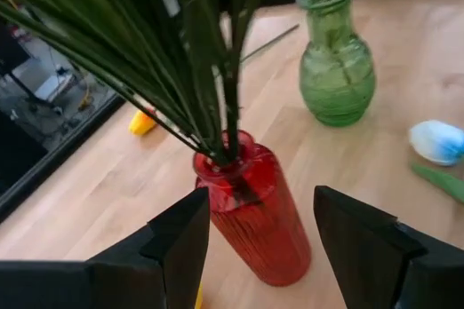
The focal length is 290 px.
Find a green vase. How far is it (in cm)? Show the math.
Location: (336, 63)
Edges: (302, 58), (371, 56)
Span in the image = √((371 - 302)² + (58 - 56)²) = 69 px
Actual span ≈ 6.2 cm
Distance from the camera = focal length × actual span / span in the image = 290 × 6.2 / 69 = 26.1 cm
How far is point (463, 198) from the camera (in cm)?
21.7
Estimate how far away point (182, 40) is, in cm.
9.2
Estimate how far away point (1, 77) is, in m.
2.718
